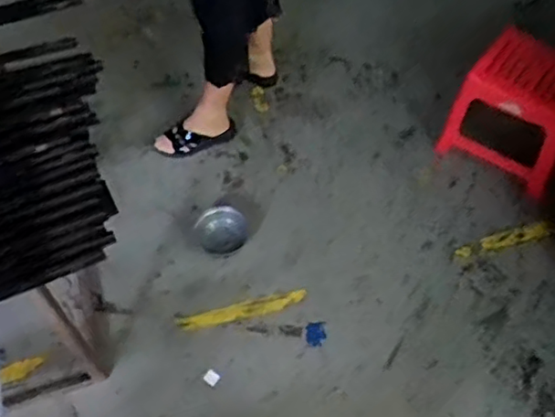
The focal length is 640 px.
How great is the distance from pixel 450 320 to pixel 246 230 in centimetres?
52.0

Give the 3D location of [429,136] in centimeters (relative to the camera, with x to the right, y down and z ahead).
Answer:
(39.8, -18.8, 168.3)

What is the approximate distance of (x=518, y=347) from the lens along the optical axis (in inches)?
53.84

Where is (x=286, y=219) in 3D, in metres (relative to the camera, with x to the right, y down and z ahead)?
(0.021, 0.026, 1.565)

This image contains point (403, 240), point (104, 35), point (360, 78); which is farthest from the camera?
point (104, 35)

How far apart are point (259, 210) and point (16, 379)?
26.70 inches

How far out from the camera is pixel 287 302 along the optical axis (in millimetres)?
1451

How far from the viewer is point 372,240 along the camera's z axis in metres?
1.514

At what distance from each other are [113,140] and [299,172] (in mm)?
551

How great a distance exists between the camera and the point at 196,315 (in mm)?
1478

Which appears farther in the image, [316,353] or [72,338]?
[316,353]

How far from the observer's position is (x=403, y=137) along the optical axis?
1.689 m

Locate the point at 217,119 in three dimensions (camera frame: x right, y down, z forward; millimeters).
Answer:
(-156, -232, 1676)

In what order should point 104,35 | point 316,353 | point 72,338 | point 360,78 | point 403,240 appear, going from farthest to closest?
point 104,35, point 360,78, point 403,240, point 316,353, point 72,338

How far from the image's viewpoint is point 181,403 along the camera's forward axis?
1.379 metres

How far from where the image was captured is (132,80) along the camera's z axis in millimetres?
1962

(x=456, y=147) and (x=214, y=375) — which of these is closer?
(x=214, y=375)

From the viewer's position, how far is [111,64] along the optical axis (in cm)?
197.0

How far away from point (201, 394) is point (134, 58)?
1045mm

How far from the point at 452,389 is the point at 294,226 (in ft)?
1.695

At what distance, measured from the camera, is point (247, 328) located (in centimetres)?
142.6

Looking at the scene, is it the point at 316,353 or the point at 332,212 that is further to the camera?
the point at 332,212

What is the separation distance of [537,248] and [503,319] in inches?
7.21
